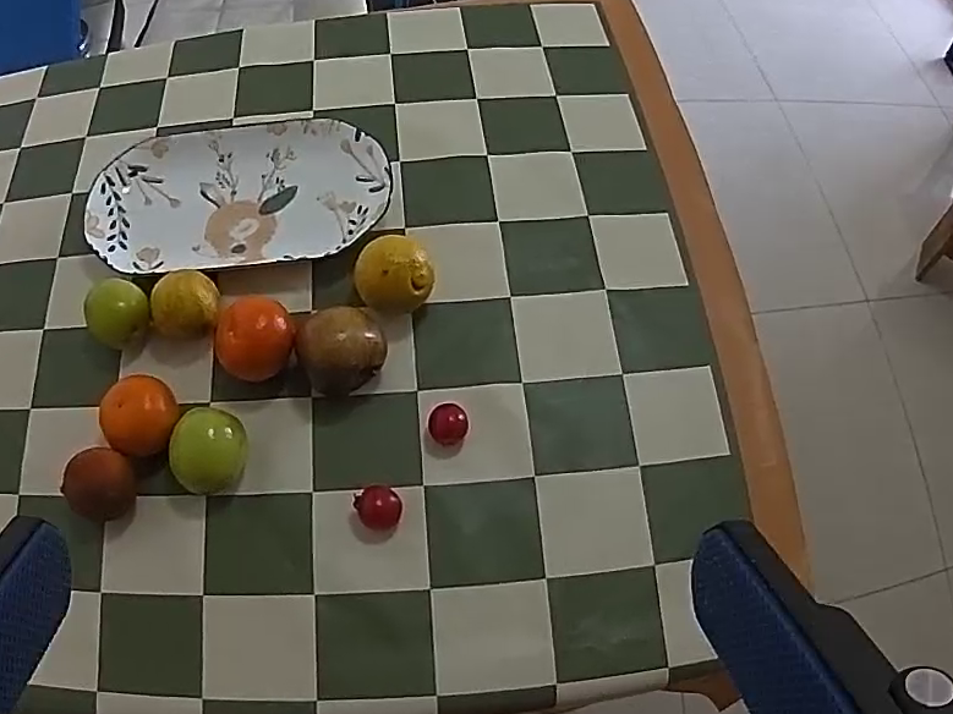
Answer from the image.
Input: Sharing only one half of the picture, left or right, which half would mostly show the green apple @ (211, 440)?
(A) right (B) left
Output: (B)
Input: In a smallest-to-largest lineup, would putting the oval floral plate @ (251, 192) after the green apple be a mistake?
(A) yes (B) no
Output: (B)
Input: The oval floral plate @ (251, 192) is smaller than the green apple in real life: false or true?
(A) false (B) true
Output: (A)
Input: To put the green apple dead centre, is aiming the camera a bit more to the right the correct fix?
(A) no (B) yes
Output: (A)
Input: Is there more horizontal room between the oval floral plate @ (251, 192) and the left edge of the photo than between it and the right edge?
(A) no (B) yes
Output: (A)
